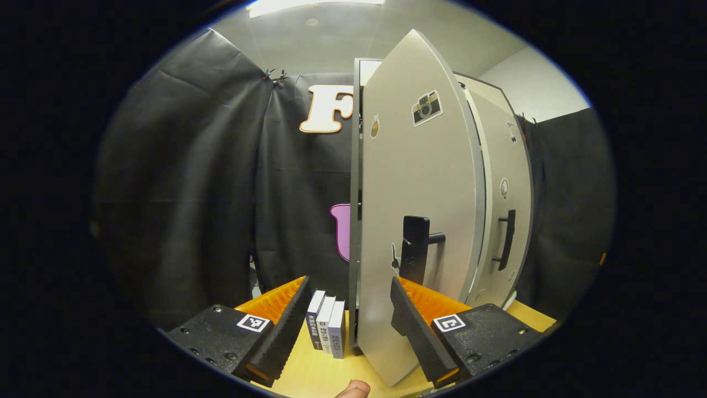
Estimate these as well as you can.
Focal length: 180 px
how far away is point (239, 214) from the camera in this shot
Reply in plain English.
Answer:
Depth: 550 mm.
Which is nearer to the camera, would you say: point (248, 199) or point (296, 164)? Reply in plain English.
Answer:
The nearer one is point (248, 199).
I'd like the distance from the camera to point (357, 168). Reply in plain English.
Answer:
It's about 352 mm away.
Quick one: point (359, 274) nearer the lens than point (299, 90)? Write 1 for yes and 0 for no.
Answer:
1
Is point (221, 234) more than 1000 mm from where the picture was taken? Write 1 for yes and 0 for no.
Answer:
0
Kindly provide the distance between point (296, 164) and point (299, 90). Reply in plain English.
Answer:
I'd say 464 mm.
